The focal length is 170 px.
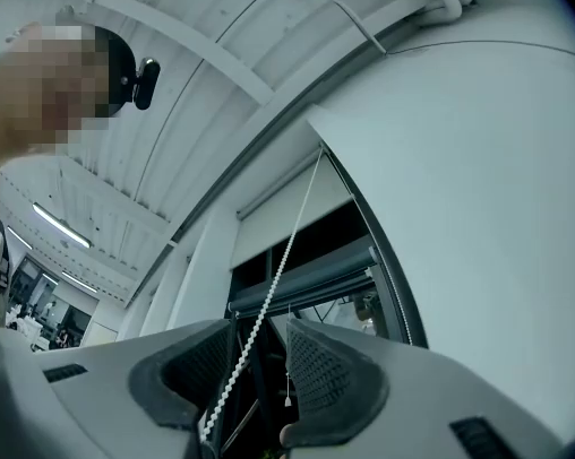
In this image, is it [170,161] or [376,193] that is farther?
[170,161]

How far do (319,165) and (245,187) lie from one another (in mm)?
517

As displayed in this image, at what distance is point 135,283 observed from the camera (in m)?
2.534

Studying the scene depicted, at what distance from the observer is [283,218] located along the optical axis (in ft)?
2.877

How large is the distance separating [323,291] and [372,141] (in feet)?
1.519

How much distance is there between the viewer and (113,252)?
209.1 cm

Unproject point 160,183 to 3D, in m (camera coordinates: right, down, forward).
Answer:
(-1.229, -0.473, 1.368)

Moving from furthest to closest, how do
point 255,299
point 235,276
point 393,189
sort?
point 235,276 → point 255,299 → point 393,189

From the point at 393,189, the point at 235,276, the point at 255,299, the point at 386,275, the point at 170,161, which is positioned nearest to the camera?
the point at 393,189

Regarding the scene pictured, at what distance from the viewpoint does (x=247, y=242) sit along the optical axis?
98.9 cm

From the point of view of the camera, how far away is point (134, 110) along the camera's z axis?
2.837 feet

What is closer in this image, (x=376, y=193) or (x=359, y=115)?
(x=376, y=193)

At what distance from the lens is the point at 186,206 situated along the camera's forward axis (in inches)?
52.93

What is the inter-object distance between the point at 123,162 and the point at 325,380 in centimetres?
204.0

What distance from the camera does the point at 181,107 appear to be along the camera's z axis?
955 millimetres

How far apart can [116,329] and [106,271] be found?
2574 millimetres

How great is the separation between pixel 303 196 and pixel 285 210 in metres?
0.122

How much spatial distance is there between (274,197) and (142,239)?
2.150 meters

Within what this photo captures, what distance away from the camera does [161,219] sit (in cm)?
164.0

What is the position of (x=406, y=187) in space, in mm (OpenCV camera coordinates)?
(193, -68, 254)

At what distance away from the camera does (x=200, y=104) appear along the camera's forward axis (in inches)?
38.19

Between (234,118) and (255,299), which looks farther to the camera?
(234,118)

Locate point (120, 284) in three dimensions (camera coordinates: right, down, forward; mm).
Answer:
(-4351, 1459, 3082)
